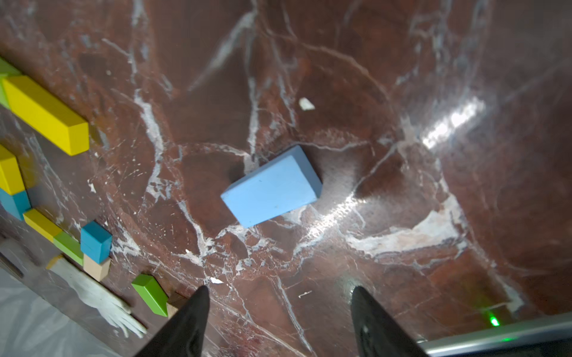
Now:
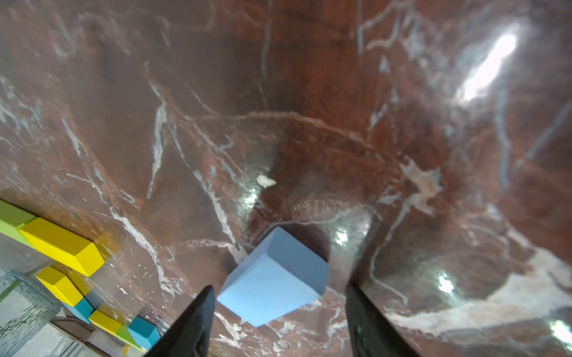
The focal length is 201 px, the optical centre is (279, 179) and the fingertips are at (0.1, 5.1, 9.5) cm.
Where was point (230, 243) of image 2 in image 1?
[248, 153]
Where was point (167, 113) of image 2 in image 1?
[253, 21]
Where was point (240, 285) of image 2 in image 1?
[253, 182]
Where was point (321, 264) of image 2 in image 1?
[319, 182]
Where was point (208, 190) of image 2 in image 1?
[254, 98]
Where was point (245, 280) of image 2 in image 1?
[259, 179]
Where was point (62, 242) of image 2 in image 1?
[55, 109]
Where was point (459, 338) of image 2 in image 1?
[386, 259]
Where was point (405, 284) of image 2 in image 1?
[368, 211]
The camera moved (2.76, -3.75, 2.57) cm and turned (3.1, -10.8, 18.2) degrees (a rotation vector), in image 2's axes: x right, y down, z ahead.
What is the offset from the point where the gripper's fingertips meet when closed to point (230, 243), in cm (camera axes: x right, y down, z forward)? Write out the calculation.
In image 1: (248, 153)
Lens distortion: small, but non-square pixels can throw off triangulation
Depth by eye ~ 10.7 cm
Right of the camera ~ -2.6 cm
Down from the camera ~ 3.2 cm
Offset = (right, down, depth) - fingertips = (-2.6, 3.2, 10.7) - (0.1, 5.1, 9.5) = (-2.7, -1.9, 1.2) cm
Would the fingertips close on that exact spot? no
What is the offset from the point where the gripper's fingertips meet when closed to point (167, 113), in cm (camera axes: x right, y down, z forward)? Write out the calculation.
In image 1: (253, 21)
Lens distortion: small
Without the rotation = (253, 21) rotated by (-3.1, 10.8, -18.2) degrees = (247, 51)
Shift in x = 247 - 167 = 80 px
Pixels from centre = 247 - 279 = -32 px
Depth = (focal length * move right - pixels from centre * move ahead) / shift = (201 * 2.76 - (-32) * 2.57) / 80 = (554.76 - (-82.24)) / 80 = 637 / 80 = 8.0 cm
Right of the camera ~ -4.4 cm
Down from the camera ~ -2.4 cm
Offset = (right, down, depth) - fingertips = (-4.4, -2.4, 8.0) - (0.1, 5.1, 9.5) = (-4.5, -7.5, -1.5) cm
Would the fingertips close on that exact spot? no
